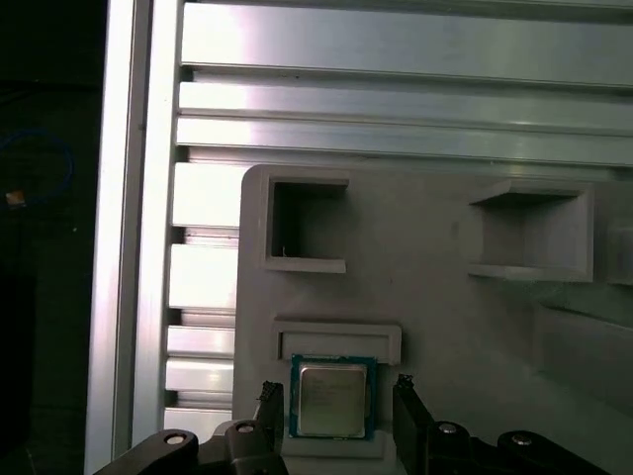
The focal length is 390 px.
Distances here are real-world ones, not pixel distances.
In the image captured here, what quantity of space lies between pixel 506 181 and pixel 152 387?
0.184m

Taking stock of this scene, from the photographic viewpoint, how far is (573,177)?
19.4cm

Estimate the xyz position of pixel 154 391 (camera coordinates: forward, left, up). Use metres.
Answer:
(0.190, 0.079, -0.073)

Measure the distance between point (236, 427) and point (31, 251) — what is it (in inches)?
46.40

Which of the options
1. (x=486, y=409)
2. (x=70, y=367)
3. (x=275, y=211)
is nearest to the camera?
(x=275, y=211)

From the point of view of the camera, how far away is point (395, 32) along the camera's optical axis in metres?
0.193

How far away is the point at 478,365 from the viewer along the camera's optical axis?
0.184 meters

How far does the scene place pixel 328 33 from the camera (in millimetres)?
193

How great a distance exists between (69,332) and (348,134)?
1.104 meters

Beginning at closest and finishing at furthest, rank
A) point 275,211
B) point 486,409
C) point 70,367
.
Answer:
point 275,211 < point 486,409 < point 70,367

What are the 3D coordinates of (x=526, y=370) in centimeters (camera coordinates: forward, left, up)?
(18.4, -10.0, -6.1)

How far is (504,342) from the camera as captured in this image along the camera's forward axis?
18.4cm

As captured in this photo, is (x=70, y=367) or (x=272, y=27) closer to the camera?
(x=272, y=27)

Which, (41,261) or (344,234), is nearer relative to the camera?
(344,234)

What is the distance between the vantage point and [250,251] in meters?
0.185

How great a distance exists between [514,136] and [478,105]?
0.024 metres

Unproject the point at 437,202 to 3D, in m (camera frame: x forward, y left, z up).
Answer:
(0.185, -0.057, 0.019)

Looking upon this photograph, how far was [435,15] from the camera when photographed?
7.64 inches

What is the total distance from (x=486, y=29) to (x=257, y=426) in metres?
0.206

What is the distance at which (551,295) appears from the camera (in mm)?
185

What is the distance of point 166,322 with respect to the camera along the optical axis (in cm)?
19.2
